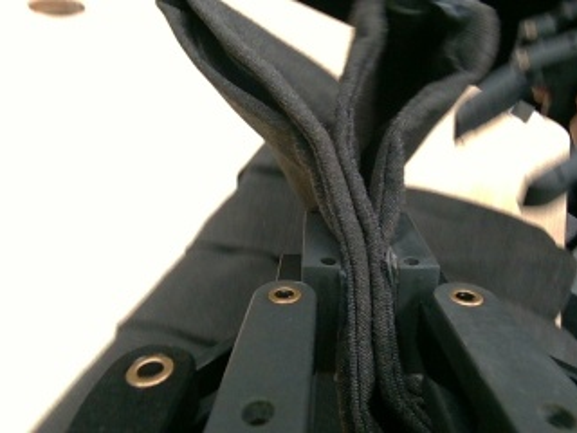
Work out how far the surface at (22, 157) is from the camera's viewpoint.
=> 10.7 in
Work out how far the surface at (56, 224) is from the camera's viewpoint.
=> 9.5 in
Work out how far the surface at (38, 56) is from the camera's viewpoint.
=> 13.7 in
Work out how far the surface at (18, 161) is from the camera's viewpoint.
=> 10.6 in
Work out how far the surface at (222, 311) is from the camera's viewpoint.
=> 8.6 in
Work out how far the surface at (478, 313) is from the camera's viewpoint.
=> 2.6 in
